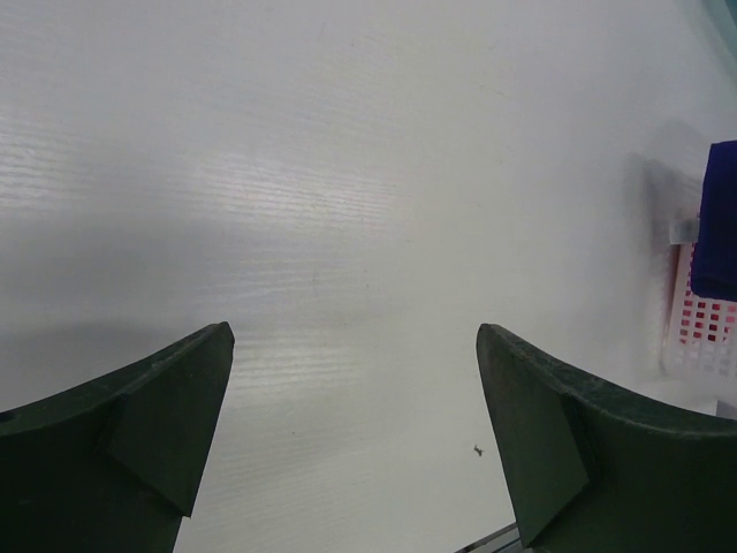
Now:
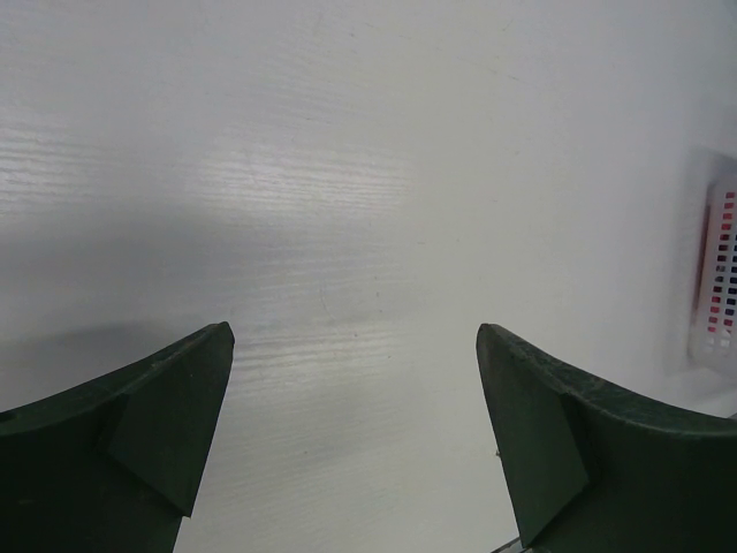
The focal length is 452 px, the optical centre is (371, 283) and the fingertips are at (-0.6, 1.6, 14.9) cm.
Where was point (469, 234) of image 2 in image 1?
[454, 238]
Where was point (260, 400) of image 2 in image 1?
[251, 400]
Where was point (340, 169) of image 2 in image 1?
[336, 168]
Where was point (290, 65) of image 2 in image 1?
[294, 68]
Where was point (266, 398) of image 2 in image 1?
[257, 398]
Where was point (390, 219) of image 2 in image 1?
[382, 219]
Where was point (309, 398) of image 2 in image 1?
[298, 398]
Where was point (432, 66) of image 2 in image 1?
[425, 77]
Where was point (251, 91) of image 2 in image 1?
[256, 90]
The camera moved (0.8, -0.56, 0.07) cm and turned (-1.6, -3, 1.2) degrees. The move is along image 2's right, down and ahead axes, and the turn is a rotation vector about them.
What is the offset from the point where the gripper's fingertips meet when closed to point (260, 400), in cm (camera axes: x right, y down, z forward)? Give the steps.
In image 1: (251, 400)
Lens distortion: small
With the camera's turn undone = (251, 400) rotated by (1.6, 3, -1.2) degrees = (279, 387)
Shift in x = 279 - 260 = 19 px
Pixels from centre = 279 - 371 = -92 px
Depth = (focal length * move right - pixels from centre * move ahead) / shift = (452 * 0.8 - (-92) * 0.07) / 19 = (361.6 - (-6.44)) / 19 = 368.04 / 19 = 19.4 cm
Right of the camera = (x - centre x) * depth / focal length = (260 - 371) * 19.4 / 452 = -4.8 cm
Down from the camera = (y - centre y) * depth / focal length = (400 - 283) * 19.4 / 452 = 5.0 cm
From the fingertips = (right, down, depth) - fingertips = (-4.8, 5.0, 19.4) - (-0.6, 1.6, 14.9) = (-4.2, 3.4, 4.5) cm
Between the fingers? no
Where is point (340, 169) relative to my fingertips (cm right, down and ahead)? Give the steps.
In image 1: (336, 168)
Lens distortion: small
With the camera's turn undone = (336, 168) rotated by (1.6, 3, -1.2) degrees = (357, 155)
Shift in x = 357 - 340 = 17 px
Pixels from centre = 357 - 371 = -14 px
Depth = (focal length * move right - pixels from centre * move ahead) / shift = (452 * 0.8 - (-14) * 0.07) / 17 = (361.6 - (-0.98)) / 17 = 362.58 / 17 = 21.3 cm
Right of the camera = (x - centre x) * depth / focal length = (340 - 371) * 21.3 / 452 = -1.5 cm
Down from the camera = (y - centre y) * depth / focal length = (169 - 283) * 21.3 / 452 = -5.4 cm
From the fingertips = (right, down, depth) - fingertips = (-1.5, -5.4, 21.3) - (-0.6, 1.6, 14.9) = (-0.9, -7.0, 6.4) cm
Between the fingers? no
